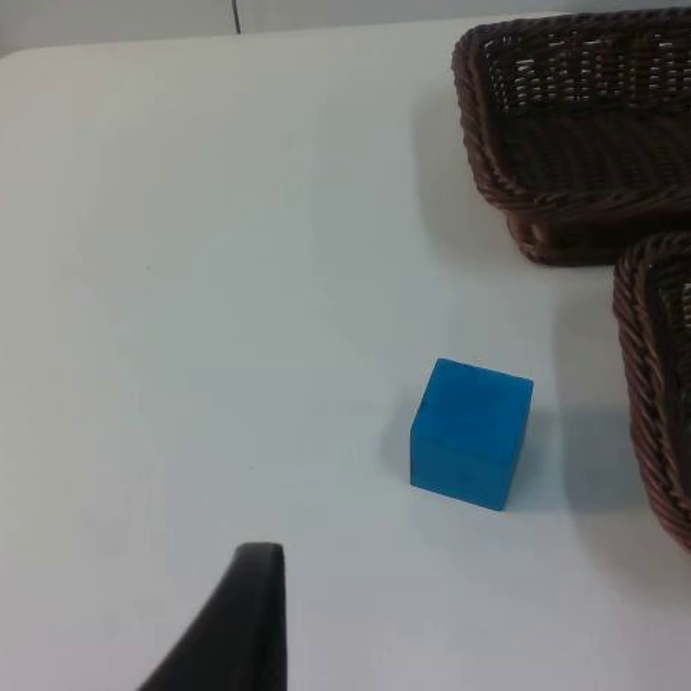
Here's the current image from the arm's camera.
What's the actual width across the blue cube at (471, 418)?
about 5cm

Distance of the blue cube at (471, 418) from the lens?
about 42cm

